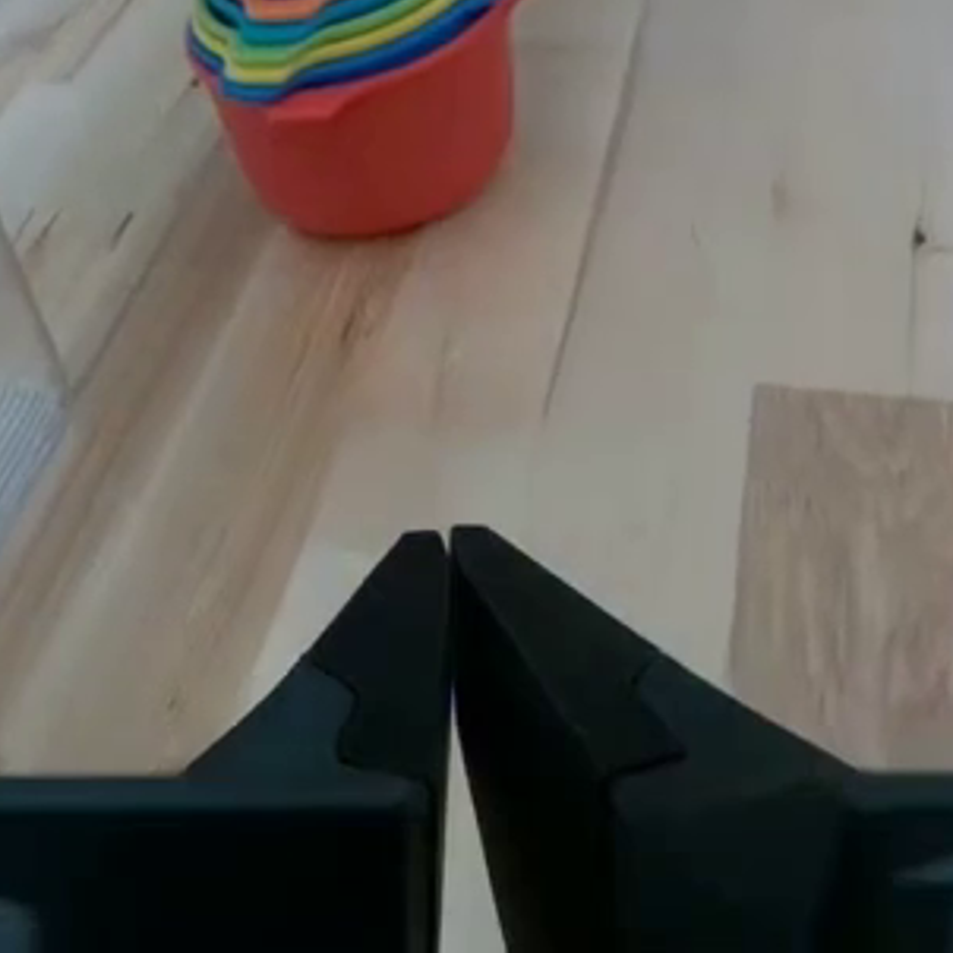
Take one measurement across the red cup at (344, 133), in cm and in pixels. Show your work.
Actual size ≈ 7.3 cm
Edges: (243, 172), (508, 71)
Size in the image = √((508 - 243)² + (172 - 71)²) = 284 px
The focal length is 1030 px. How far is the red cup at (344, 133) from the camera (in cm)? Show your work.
Distance from the camera = focal length × actual size / size in the image = 1030 × 7.3 / 284 = 26.5 cm
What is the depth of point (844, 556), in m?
0.189
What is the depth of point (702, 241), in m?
0.249
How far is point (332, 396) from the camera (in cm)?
24.2
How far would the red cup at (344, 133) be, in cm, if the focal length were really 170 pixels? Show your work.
Distance from the camera = focal length × actual size / size in the image = 170 × 7.3 / 284 = 4.4 cm
